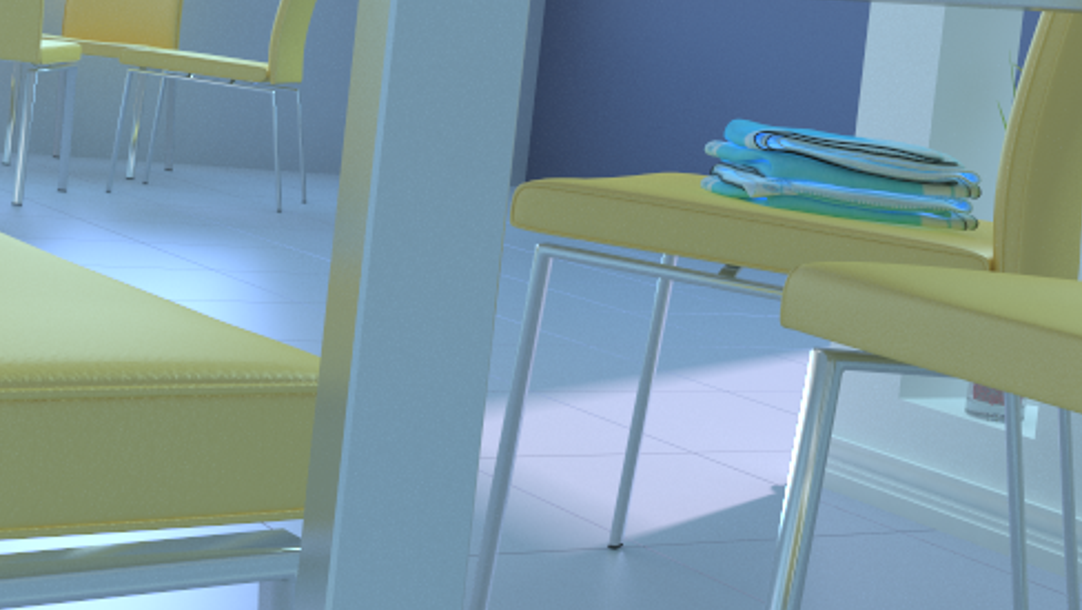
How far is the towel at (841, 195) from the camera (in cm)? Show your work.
Edge pixels: (715, 177), (969, 213)
True size ≈ 22.2 cm
Size in the image = √((969 − 715)² + (213 − 177)²) = 257 px
Focal length ≈ 1970 px
Distance = focal length × true size ÷ size in the image = 1970 × 22.2 ÷ 257 = 170.2 cm
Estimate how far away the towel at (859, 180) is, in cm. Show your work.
Edge pixels: (711, 155), (980, 192)
True size ≈ 23.4 cm
Size in the image = √((980 − 711)² + (192 − 155)²) = 272 px
Distance = focal length × true size ÷ size in the image = 1970 × 23.4 ÷ 272 = 169.5 cm
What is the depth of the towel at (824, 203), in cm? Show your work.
Edge pixels: (703, 180), (979, 222)
True size ≈ 24.1 cm
Size in the image = √((979 − 703)² + (222 − 180)²) = 279 px
Distance = focal length × true size ÷ size in the image = 1970 × 24.1 ÷ 279 = 170.2 cm
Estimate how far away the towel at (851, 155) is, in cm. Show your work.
Edge pixels: (724, 131), (978, 177)
True size ≈ 22.2 cm
Size in the image = √((978 − 724)² + (177 − 131)²) = 258 px
Distance = focal length × true size ÷ size in the image = 1970 × 22.2 ÷ 258 = 169.5 cm
